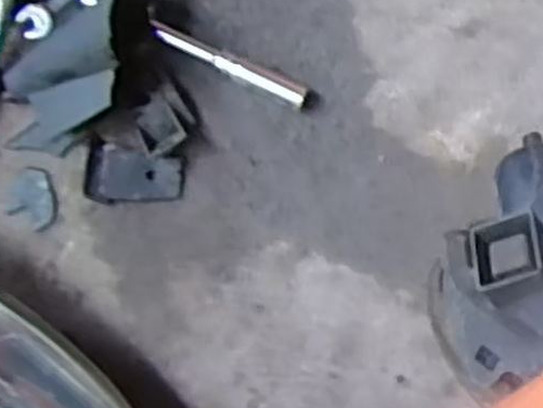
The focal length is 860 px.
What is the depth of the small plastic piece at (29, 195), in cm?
60.1
